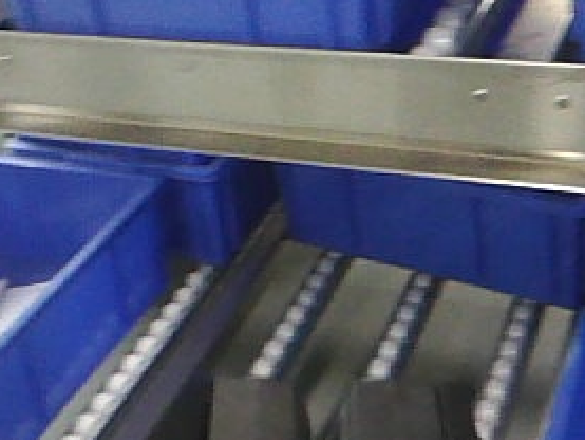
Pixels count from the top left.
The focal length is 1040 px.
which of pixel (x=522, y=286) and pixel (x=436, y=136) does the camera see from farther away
pixel (x=522, y=286)
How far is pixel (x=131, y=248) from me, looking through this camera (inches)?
52.9
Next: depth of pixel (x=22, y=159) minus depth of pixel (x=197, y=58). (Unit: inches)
26.4
